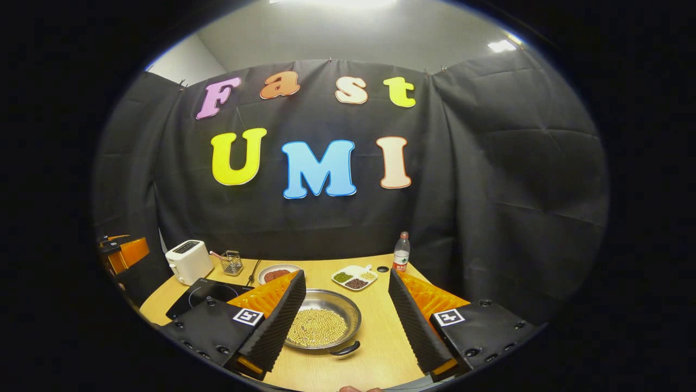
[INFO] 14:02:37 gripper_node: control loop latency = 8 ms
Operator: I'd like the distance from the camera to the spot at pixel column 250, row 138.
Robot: roughly 71.7 cm
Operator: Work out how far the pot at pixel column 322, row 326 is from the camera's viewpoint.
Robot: roughly 36.4 cm
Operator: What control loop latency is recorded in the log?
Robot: The recorded control loop latency is 8 ms.
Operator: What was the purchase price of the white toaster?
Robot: The price of the toaster cannot be determined from the photo.
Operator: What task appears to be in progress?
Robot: The gripper appears to be positioned to handle a metal pan on a table, although the exact task is not certain.
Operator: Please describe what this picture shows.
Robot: A fisheye view shows a two-jawed gripper over a wooden table holding a metal pan of small yellowish pieces, a divided dish, a bottle and a white toaster, with colourful letters spelling "Fast UMI" on a black curtain behind.
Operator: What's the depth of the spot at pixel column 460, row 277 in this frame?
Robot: roughly 71.1 cm
